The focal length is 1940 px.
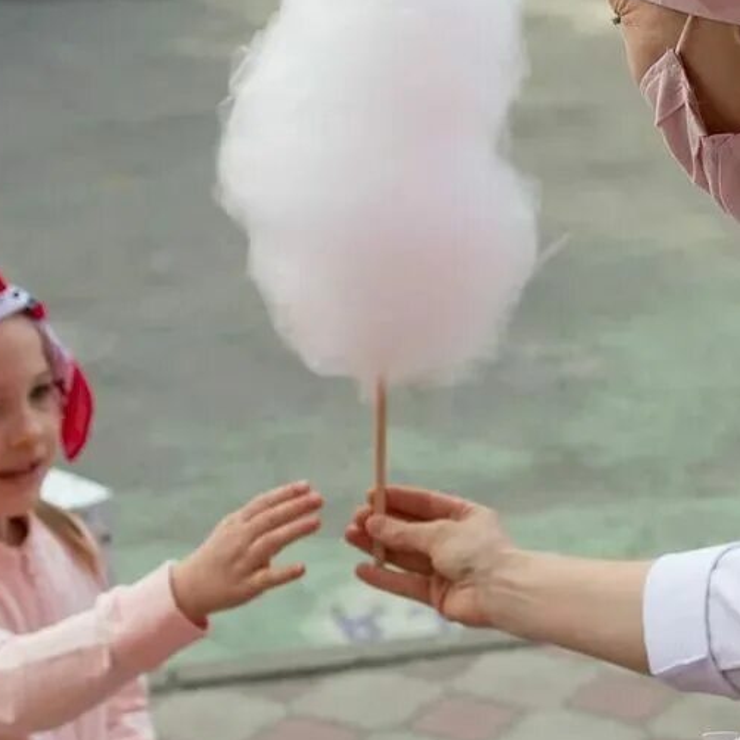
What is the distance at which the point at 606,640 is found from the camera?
5.91ft

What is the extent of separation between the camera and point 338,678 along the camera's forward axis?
400cm

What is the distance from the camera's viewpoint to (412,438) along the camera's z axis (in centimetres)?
520

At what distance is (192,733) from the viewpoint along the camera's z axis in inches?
149

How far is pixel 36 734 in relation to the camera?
213 centimetres

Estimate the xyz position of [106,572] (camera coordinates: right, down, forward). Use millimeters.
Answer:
(-351, 271, 2601)

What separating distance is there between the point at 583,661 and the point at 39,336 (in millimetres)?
2044

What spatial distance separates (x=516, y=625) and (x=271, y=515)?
265mm

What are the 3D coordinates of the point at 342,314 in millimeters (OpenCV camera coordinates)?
(-26, -53, 1893)

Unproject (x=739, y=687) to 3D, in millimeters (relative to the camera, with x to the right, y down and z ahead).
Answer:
(332, 286, 1726)

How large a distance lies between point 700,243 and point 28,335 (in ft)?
16.1

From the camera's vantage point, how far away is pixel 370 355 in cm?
193

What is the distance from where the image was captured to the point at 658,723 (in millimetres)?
3744

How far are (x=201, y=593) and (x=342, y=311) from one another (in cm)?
34

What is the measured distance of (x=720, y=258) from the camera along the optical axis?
671cm

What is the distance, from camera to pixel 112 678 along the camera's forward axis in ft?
6.64

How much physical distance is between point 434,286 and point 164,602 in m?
0.44
